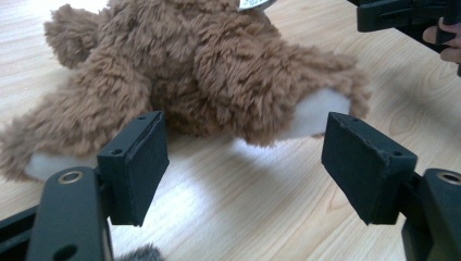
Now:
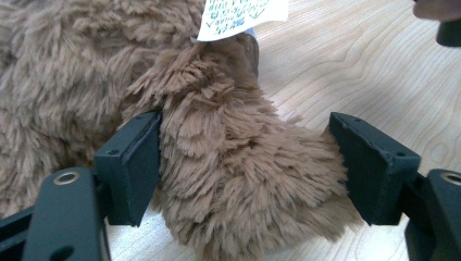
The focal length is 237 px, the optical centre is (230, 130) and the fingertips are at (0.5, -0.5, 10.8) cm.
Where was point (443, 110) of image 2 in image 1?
[406, 90]
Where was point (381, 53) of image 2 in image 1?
[357, 54]
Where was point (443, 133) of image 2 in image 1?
[406, 107]
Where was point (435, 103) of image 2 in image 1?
[402, 85]
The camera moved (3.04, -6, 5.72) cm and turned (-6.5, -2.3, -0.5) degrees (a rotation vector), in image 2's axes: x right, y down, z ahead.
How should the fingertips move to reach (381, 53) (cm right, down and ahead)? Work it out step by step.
Same point in image 1: (357, 54)
Lens distortion: small
With the camera's turn undone = (357, 54) rotated by (6.5, 2.3, 0.5) degrees = (376, 22)
Shift in y = 22 − 53 = -31 px
Pixels from centre = 22 − 130 = -108 px
Depth = (focal length × move down − pixels from centre × move ahead) / shift = (237 × (-6) − (-108) × 5.72) / (-31) = (-1422 − (-617.76)) / (-31) = -804.24 / (-31) = 25.9 cm
Right of the camera = (x − centre x) × depth / focal length = (381 − 230) × 25.9 / 237 = 16.5 cm
Down from the camera = (y − centre y) × depth / focal length = (53 − 130) × 25.9 / 237 = -8.4 cm
Offset = (right, down, depth) − fingertips = (16.5, -8.4, 25.9) − (0.5, -0.5, 10.8) = (16.0, -7.9, 15.1) cm
Would closing now pinch that exact spot? no
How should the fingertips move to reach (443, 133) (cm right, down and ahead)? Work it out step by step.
Same point in image 1: (406, 107)
Lens distortion: small
With the camera's turn undone = (406, 107) rotated by (6.5, 2.3, 0.5) degrees = (425, 80)
Shift in y = 80 − 133 = -53 px
Pixels from centre = 80 − 130 = -50 px
Depth = (focal length × move down − pixels from centre × move ahead) / shift = (237 × (-6) − (-50) × 5.72) / (-53) = (-1422 − (-286)) / (-53) = -1136 / (-53) = 21.4 cm
Right of the camera ≈ 19.4 cm
Down from the camera ≈ 0.2 cm
Offset = (right, down, depth) − fingertips = (19.4, 0.2, 21.4) − (0.5, -0.5, 10.8) = (18.9, 0.7, 10.6) cm
Would closing now pinch that exact spot? no
